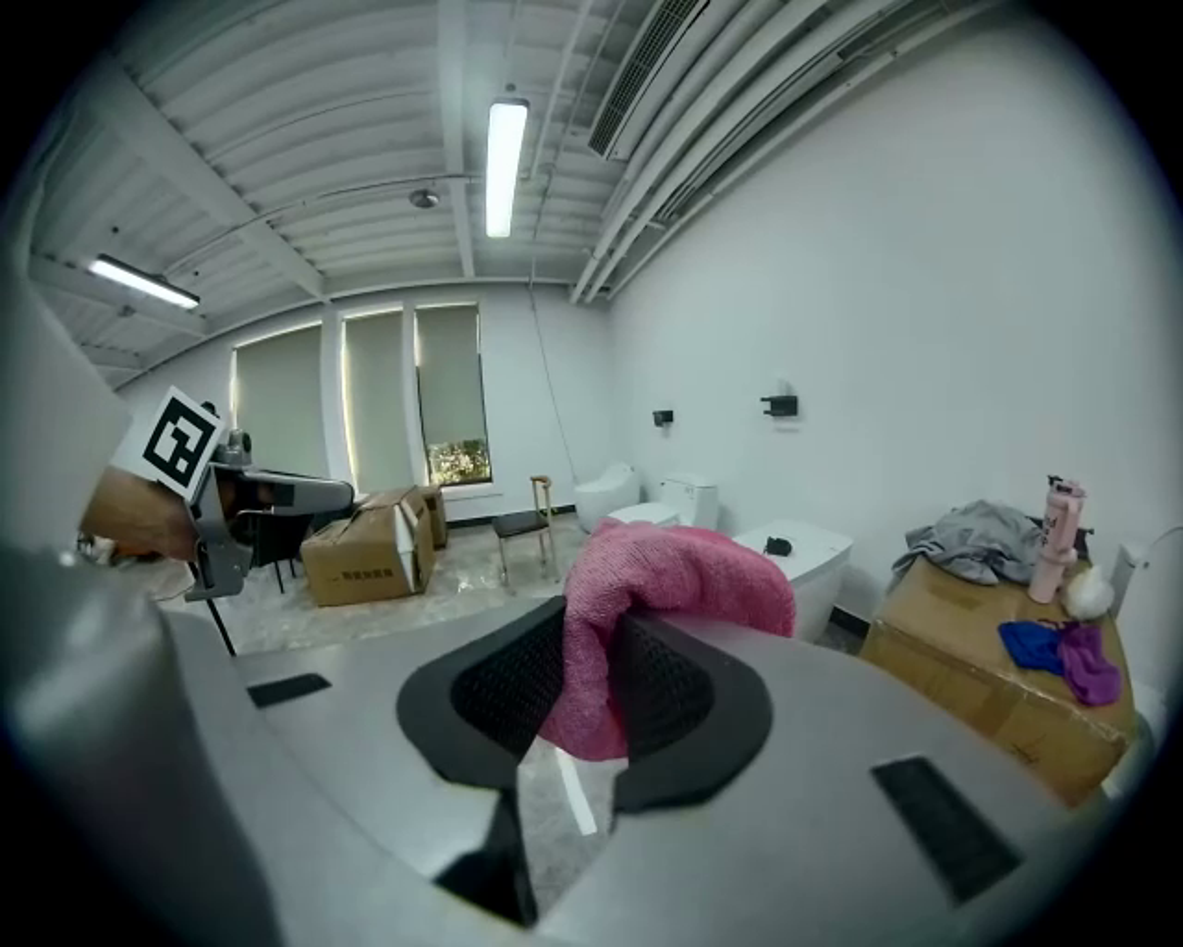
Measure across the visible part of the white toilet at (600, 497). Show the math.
Actual size ≈ 66.7 cm
Edges: (577, 513), (636, 475)
Size in pixels = √((636 - 577)² + (513 - 475)²) = 70 px
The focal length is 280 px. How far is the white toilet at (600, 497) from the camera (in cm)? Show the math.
Distance = focal length × actual size / size in pixels = 280 × 66.7 / 70 = 266.8 cm
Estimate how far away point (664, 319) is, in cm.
212.3
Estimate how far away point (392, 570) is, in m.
1.54
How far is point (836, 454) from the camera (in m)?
1.01
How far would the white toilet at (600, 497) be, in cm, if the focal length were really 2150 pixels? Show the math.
Distance = focal length × actual size / size in pixels = 2150 × 66.7 / 70 = 2048.6 cm
